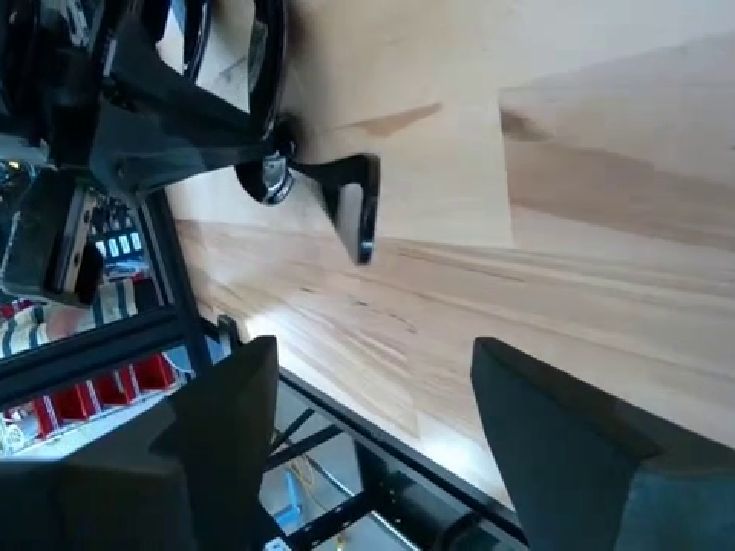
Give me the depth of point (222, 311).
40 cm
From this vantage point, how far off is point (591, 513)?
7 cm
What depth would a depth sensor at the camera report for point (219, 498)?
7 cm
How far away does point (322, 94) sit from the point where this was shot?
19 cm
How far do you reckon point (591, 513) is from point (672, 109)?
8 cm
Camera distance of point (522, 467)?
9 cm
